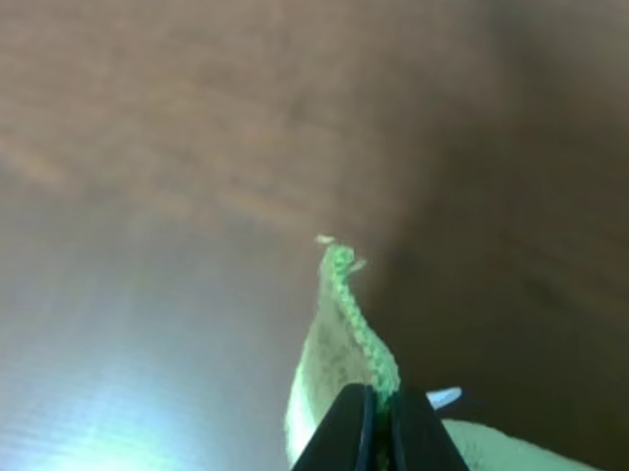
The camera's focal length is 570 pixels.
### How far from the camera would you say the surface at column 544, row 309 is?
~30.8 cm

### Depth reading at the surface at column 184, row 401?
~30.0 cm

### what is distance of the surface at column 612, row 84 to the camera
~32.3 cm

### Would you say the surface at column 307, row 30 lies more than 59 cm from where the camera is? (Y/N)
N

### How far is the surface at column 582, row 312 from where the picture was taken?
~30.8 cm

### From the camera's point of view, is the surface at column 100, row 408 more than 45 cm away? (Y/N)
N

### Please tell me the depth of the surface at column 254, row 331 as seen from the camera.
~30.4 cm

